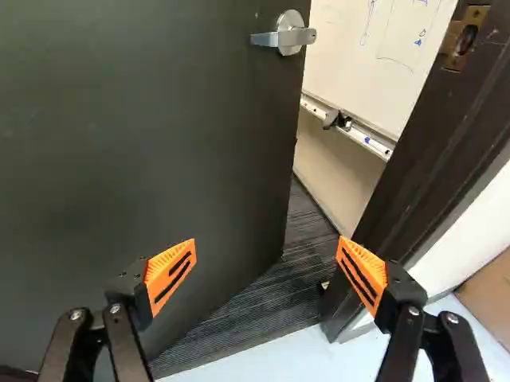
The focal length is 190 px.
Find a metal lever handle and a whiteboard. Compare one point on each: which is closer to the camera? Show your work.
Metal lever handle: at (291, 35), depth ≈ 37.1 cm
Whiteboard: at (370, 57), depth ≈ 71.2 cm
Compare the depths: 37.1 < 71.2
Closer to the camera: metal lever handle
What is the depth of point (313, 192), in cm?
146.6
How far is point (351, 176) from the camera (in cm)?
107.6
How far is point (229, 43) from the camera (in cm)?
36.2
